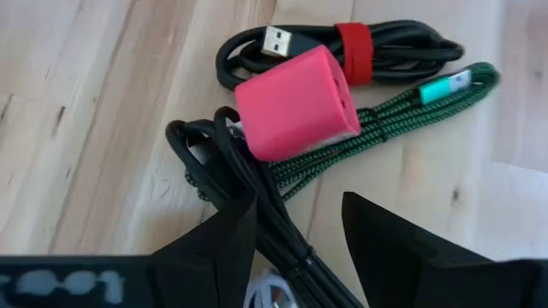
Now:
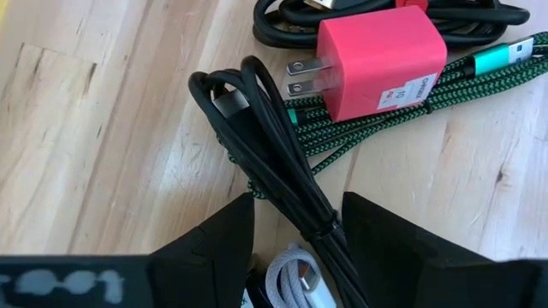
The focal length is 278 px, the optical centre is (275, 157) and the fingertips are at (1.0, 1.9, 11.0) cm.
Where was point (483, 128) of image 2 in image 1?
[436, 151]
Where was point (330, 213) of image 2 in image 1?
[305, 249]
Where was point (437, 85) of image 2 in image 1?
[388, 116]
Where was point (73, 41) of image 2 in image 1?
[41, 86]
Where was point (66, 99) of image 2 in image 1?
[34, 143]
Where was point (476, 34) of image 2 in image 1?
[419, 68]
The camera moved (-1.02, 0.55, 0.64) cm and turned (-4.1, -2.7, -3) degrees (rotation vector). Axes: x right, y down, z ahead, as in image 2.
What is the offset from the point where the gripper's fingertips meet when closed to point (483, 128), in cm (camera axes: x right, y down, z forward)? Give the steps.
Match in image 1: (436, 151)
Lens distortion: small
With the camera's turn undone = (436, 151) rotated by (4.1, 2.7, 3) degrees = (455, 140)
Shift in x = 455 - 483 = -28 px
Pixels from centre = 455 - 275 = 180 px
Depth = (focal length * move right - pixels from centre * move ahead) / shift = (278 * (-1.02) - 180 * 0.64) / (-28) = (-283.56 - 115.2) / (-28) = -398.76 / (-28) = 14.2 cm
Right of the camera = (x - centre x) * depth / focal length = (483 - 275) * 14.2 / 278 = 10.6 cm
Down from the camera = (y - centre y) * depth / focal length = (128 - 157) * 14.2 / 278 = -1.5 cm
From the fingertips = (right, down, depth) - fingertips = (10.6, -1.5, 14.2) - (1.0, 1.9, 11.0) = (9.6, -3.4, 3.2) cm
Between the fingers? no
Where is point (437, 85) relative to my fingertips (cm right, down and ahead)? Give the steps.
Match in image 1: (388, 116)
Lens distortion: small
With the camera's turn undone = (388, 116) rotated by (4.1, 2.7, 3) degrees = (408, 101)
Shift in x = 408 - 437 = -29 px
Pixels from centre = 408 - 275 = 133 px
Depth = (focal length * move right - pixels from centre * move ahead) / shift = (278 * (-1.02) - 133 * 0.64) / (-29) = (-283.56 - 85.12) / (-29) = -368.68 / (-29) = 12.7 cm
Right of the camera = (x - centre x) * depth / focal length = (437 - 275) * 12.7 / 278 = 7.4 cm
Down from the camera = (y - centre y) * depth / focal length = (85 - 157) * 12.7 / 278 = -3.3 cm
From the fingertips = (right, down, depth) - fingertips = (7.4, -3.3, 12.7) - (1.0, 1.9, 11.0) = (6.4, -5.2, 1.7) cm
Between the fingers? no
